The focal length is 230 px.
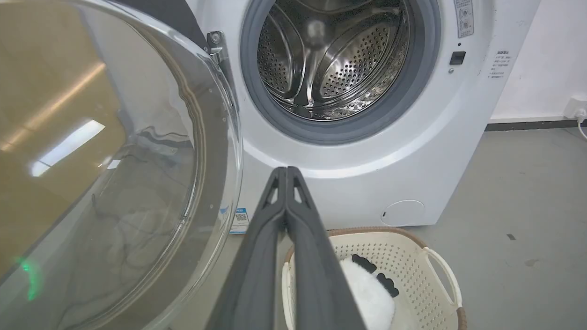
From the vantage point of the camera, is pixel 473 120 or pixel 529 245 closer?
pixel 473 120

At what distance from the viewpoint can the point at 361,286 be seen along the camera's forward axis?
44.2cm

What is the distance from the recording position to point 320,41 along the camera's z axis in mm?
712

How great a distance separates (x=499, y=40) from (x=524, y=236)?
0.599 m

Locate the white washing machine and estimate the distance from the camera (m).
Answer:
(414, 151), 0.490 m

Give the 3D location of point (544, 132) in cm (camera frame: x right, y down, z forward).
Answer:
(118.7, -15.4, 102.1)

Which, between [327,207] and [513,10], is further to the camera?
[327,207]

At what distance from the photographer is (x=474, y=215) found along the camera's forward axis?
707mm

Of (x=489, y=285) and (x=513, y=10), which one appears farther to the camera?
(x=489, y=285)

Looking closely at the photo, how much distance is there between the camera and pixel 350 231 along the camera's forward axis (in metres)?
0.520

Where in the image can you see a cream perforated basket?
[443, 273]

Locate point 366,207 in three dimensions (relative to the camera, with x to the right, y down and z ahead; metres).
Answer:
(0.189, 0.112, 0.603)

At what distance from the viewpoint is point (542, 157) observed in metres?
0.887

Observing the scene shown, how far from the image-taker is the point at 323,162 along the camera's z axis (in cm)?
52.7

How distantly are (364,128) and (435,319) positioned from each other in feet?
1.288

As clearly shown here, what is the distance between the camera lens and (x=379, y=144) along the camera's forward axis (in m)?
0.500

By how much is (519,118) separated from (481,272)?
2.837ft

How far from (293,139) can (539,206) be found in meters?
0.854

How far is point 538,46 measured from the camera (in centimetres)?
82.3
